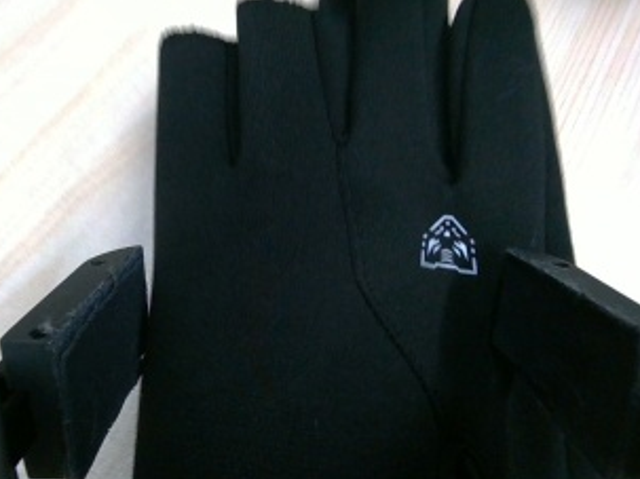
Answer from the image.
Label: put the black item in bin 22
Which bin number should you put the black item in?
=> The black item should go in bin 22.
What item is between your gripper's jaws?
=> Glove
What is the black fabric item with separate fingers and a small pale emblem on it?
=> Glove
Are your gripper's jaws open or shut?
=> Open
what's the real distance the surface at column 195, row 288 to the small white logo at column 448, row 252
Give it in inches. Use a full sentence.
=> The Euclidean distance from the surface at column 195, row 288 to the small white logo at column 448, row 252 measures 2.1 inches.
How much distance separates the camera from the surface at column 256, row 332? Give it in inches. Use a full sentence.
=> The surface at column 256, row 332 sits 3.5 inches from the camera.
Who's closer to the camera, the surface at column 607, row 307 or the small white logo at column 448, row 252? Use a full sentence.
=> Looking at the surface at column 607, row 307 and the small white logo at column 448, row 252, what sits nearer the lens is the surface at column 607, row 307.
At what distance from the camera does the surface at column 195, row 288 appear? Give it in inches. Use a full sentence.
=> The surface at column 195, row 288 appears at a camera distance of 3.5 inches.
